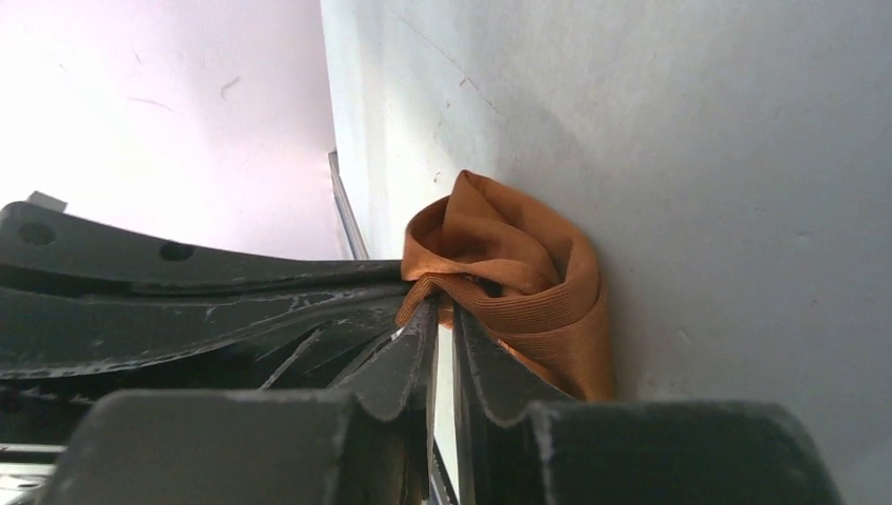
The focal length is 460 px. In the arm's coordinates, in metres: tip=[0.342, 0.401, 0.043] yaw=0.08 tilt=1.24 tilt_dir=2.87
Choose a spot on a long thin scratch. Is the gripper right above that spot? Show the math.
Long thin scratch: at (484, 99)
Going straight down, the gripper lands at: (444, 304)
Offset right in the image ≈ -0.036 m (measured in the arm's xy plane; from this camera angle, the point appears right of the landing spot)
Offset up in the image ≈ 0.055 m
Image right, in the arm's axes = (cos(yaw), sin(yaw)) = (cos(0.08), sin(0.08)) = (0.997, 0.080)
Image up, in the arm's axes = (-sin(yaw), cos(yaw)) = (-0.080, 0.997)
Move = offset right * image right + offset up * image up = -0.036 * (0.997, 0.080) + 0.055 * (-0.080, 0.997) = (-0.040, 0.052) m
New position = tip + move = (0.342, 0.401) + (-0.040, 0.052) = (0.302, 0.453) m
Distance to move = sqrt((-0.040)^2 + 0.052^2) = 0.066 m
Lined up (within 0.02 m)? 0.066 >= 0.02, so no
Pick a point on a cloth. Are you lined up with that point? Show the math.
Cloth: at (497, 253)
Going straight down, the gripper lands at: (444, 304)
Offset right in the image ≈ 0.009 m
Offset up in the image ≈ 0.022 m
Image right, in the arm's axes = (cos(yaw), sin(yaw)) = (cos(0.08), sin(0.08)) = (0.997, 0.080)
Image up, in the arm's axes = (-sin(yaw), cos(yaw)) = (-0.080, 0.997)
Move = offset right * image right + offset up * image up = 0.009 * (0.997, 0.080) + 0.022 * (-0.080, 0.997) = (0.007, 0.023) m
New position = tip + move = (0.342, 0.401) + (0.007, 0.023) = (0.349, 0.424) m
Distance to move = sqrt(0.007^2 + 0.023^2) = 0.024 m
Lined up (within 0.02 m)? 0.024 >= 0.02, so no
